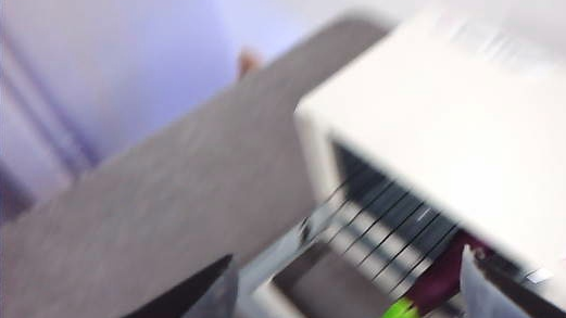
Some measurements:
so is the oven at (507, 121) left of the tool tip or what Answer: no
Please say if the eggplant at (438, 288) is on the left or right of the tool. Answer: right
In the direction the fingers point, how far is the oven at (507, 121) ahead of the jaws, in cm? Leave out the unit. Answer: 31.4
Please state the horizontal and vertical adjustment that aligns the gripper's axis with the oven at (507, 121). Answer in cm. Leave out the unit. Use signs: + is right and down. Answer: (+14.0, +4.5)
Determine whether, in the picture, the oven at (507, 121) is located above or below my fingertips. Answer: above
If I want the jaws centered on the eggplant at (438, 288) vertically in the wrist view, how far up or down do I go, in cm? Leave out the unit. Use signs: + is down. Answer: +19.6
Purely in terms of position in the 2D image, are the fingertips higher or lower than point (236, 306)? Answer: higher
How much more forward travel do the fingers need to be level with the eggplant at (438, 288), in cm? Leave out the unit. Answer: 27.4
